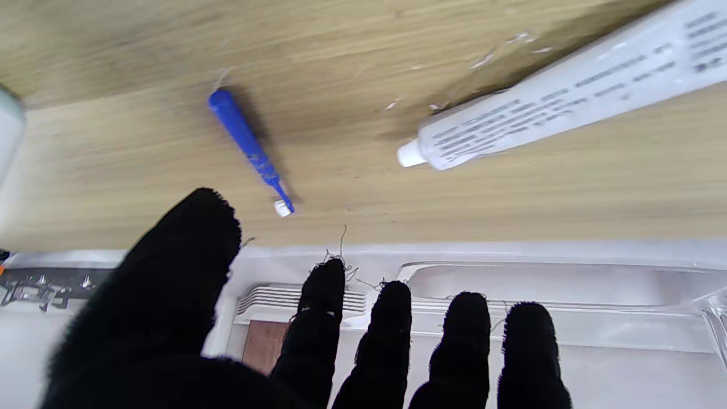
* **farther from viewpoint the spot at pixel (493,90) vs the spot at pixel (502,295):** the spot at pixel (502,295)
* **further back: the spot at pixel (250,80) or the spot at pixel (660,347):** the spot at pixel (660,347)
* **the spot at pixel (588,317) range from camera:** 46.8 cm
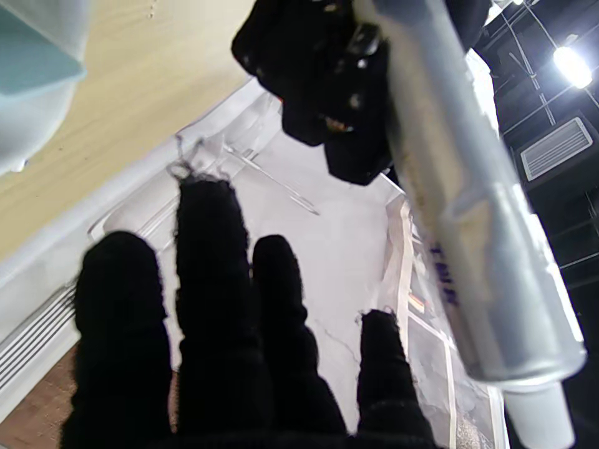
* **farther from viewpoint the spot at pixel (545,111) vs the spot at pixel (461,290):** the spot at pixel (545,111)
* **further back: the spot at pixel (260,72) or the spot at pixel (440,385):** the spot at pixel (440,385)
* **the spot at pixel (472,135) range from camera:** 10.7 cm
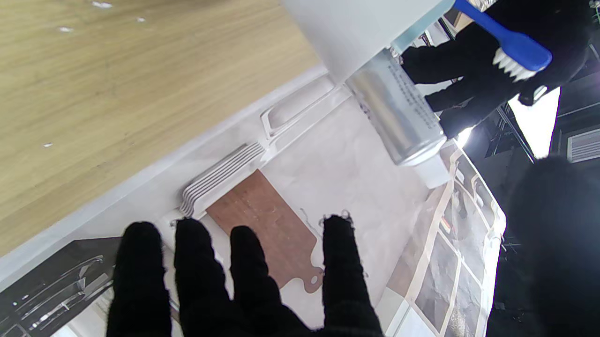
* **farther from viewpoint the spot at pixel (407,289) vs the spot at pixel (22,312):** the spot at pixel (407,289)
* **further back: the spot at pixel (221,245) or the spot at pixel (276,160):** the spot at pixel (276,160)
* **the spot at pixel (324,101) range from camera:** 84.2 cm
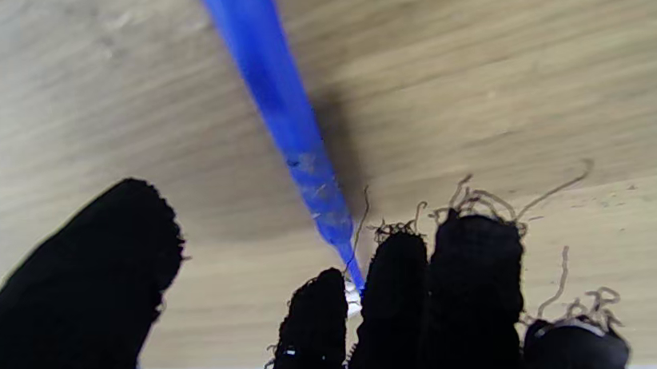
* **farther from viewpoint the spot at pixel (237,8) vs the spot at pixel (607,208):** the spot at pixel (607,208)
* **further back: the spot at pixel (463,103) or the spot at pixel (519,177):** the spot at pixel (519,177)
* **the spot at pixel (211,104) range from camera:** 13.4 cm
